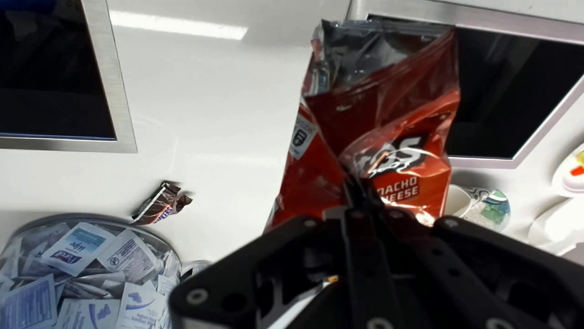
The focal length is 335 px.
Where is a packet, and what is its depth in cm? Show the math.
Pixel: (401, 137)
Opposite edges: (296, 121), (447, 139)
Size in the image = sqrt((447 - 296)^2 + (139 - 121)^2) = 152 px
Actual size ≈ 6.9 cm
Depth = focal length * actual size / size in the image = 335 * 6.9 / 152 = 15.2 cm
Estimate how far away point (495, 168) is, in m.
0.437
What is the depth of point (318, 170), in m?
0.157
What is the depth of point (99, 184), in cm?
37.6
